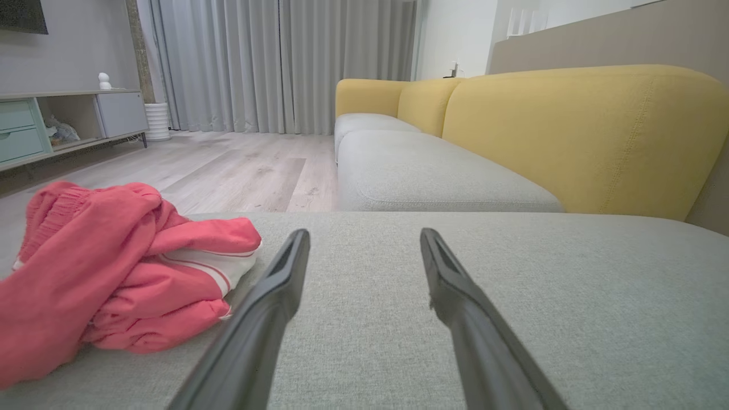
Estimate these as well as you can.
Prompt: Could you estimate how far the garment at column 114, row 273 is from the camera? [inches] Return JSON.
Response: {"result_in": 7.2}

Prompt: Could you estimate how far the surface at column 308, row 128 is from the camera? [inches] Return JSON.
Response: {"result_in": 143.7}

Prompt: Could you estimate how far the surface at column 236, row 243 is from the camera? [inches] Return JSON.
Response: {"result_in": 9.9}

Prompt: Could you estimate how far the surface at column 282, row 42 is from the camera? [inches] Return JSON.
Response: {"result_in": 127.3}

